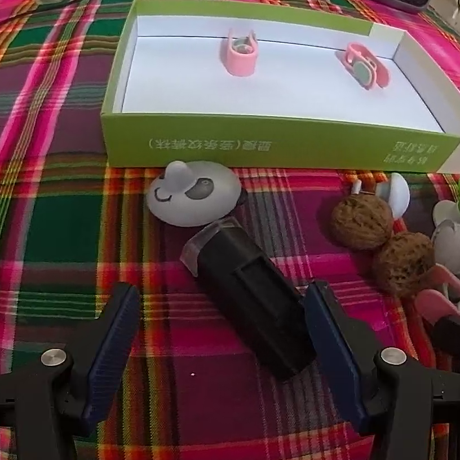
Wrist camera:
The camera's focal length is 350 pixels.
Using the green-walled white box @ (279, 150) as the anchor, which vertical direction in the image is the black block @ (250, 300)? Answer up or down.

down

Is the width of the black block @ (250, 300) greater than 5 centimetres? True or false?

False.

